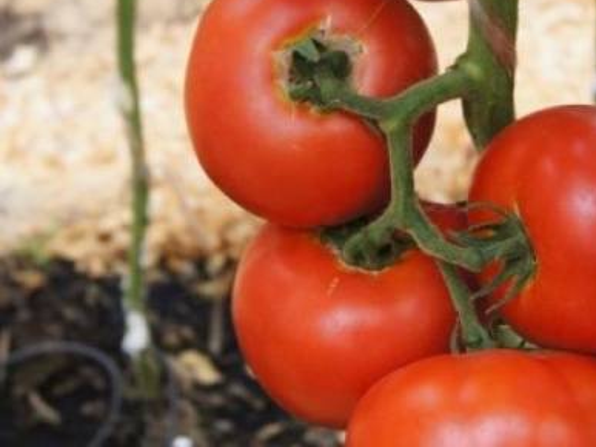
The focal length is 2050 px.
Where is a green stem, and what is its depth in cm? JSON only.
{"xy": [127, 59], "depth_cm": 121.7}
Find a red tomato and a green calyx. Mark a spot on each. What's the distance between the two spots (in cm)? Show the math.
Red tomato: pixel (287, 130), depth ≈ 57.6 cm
Green calyx: pixel (318, 71), depth ≈ 57.2 cm
Offset in the image plane ≈ 1.9 cm
Depth offset = 57.6 - 57.2 = 0.4 cm
Total distance = √(offset in the image plane² + depth offset²) = √(1.9² + 0.4²) = 1.9 cm
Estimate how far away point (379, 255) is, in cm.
60.0
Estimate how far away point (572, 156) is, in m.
0.58
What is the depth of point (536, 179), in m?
0.58
